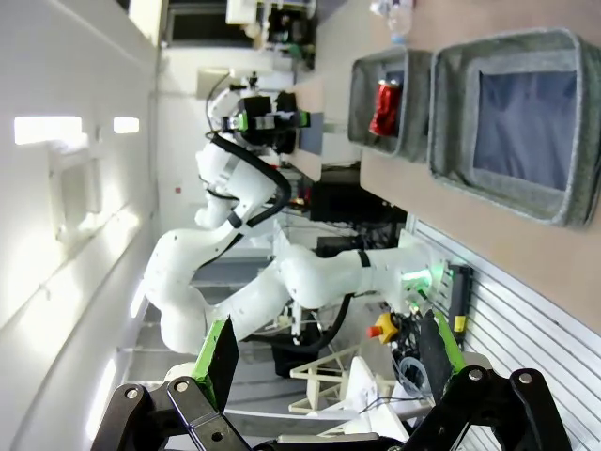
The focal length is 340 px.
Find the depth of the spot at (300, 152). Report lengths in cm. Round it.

226

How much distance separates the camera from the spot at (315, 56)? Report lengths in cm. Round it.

446

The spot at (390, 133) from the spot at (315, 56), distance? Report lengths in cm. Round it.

432

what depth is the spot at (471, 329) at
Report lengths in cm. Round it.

72

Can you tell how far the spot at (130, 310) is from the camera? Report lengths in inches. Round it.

158

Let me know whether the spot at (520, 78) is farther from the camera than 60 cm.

no

